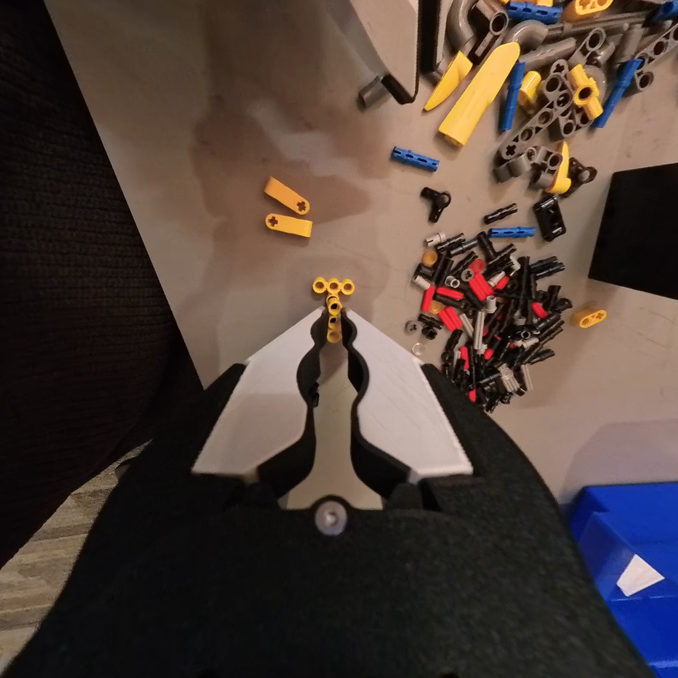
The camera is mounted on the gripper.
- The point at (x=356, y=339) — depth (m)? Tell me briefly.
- The z-distance from the camera to the point at (x=356, y=339) is 0.109 m.
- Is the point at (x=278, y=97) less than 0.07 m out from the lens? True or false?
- false
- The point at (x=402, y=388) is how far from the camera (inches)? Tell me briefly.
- Seen from the camera, the point at (x=402, y=388) lies at a depth of 3.4 in.
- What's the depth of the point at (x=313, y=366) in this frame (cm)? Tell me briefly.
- From the viewpoint of this photo, the point at (x=313, y=366) is 10.4 cm away.
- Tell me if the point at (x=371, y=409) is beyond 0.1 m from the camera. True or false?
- false
